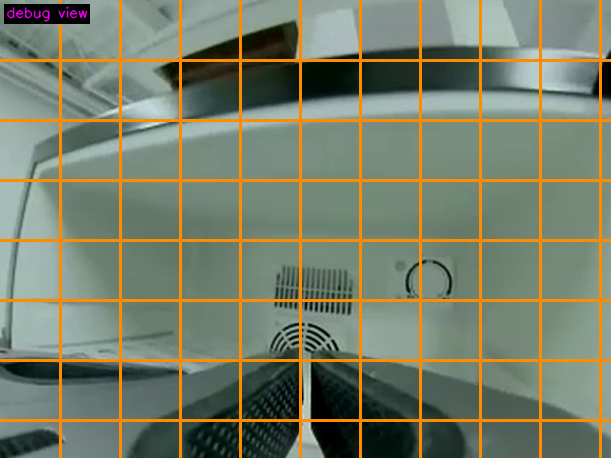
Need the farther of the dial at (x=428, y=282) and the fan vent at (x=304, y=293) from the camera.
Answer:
That would be the fan vent.
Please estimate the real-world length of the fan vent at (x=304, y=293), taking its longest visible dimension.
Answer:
Approximately 10.2 cm.
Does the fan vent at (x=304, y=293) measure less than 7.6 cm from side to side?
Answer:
Yes.
